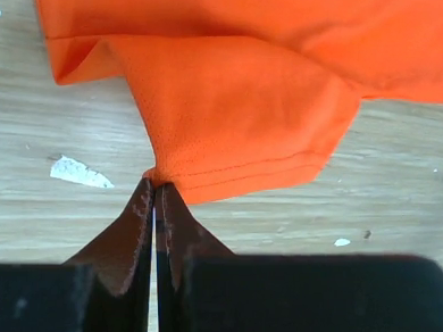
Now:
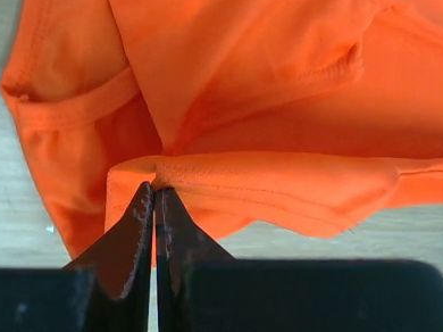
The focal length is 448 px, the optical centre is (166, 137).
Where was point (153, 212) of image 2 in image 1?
on the gripper
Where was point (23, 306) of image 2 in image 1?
on the gripper
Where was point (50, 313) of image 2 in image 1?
on the gripper
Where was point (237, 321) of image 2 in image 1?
on the gripper
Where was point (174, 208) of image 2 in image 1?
on the gripper
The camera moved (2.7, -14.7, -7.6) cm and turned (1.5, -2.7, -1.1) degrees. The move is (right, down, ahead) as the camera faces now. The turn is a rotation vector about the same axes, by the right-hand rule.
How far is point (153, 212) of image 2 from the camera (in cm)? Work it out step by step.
In image 1: it moves with the camera, so can't triangulate
Depth by eye ≈ 11.8 cm
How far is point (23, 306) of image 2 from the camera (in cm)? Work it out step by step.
In image 1: it moves with the camera, so can't triangulate
Depth by eye ≈ 3.2 cm
